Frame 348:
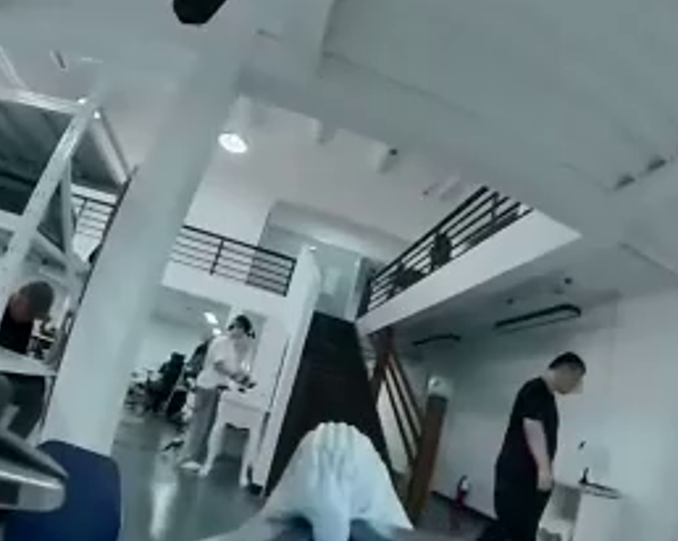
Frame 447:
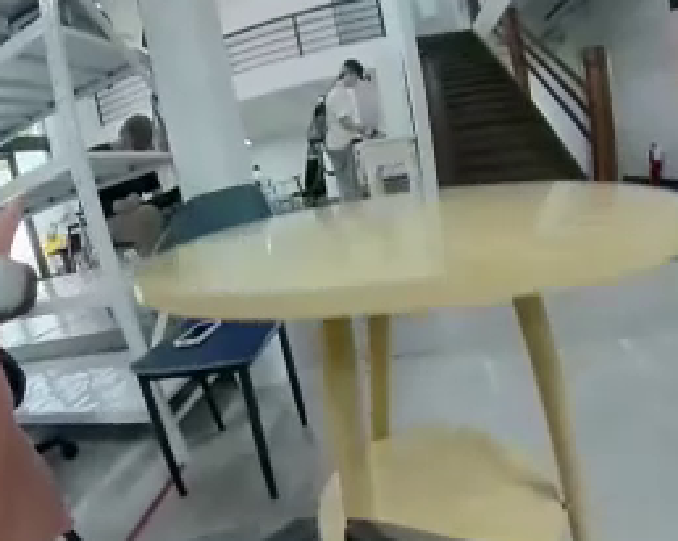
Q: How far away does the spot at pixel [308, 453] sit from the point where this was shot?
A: approx. 3.8 ft
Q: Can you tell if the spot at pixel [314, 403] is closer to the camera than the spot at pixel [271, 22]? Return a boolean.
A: true
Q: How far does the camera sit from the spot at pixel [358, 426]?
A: approx. 1.2 ft
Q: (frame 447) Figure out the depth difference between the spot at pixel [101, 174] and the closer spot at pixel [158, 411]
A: approx. 1.3 ft
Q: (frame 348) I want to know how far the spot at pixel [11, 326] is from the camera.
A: approx. 6.2 ft
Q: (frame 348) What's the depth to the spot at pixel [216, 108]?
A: approx. 5.9 ft
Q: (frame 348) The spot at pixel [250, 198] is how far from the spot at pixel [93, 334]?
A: approx. 22.2 ft
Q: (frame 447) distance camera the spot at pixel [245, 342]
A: approx. 3.3 ft
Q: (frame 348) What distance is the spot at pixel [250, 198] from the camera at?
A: approx. 25.8 ft
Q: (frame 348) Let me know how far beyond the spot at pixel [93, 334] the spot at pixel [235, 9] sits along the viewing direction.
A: approx. 1.7 ft
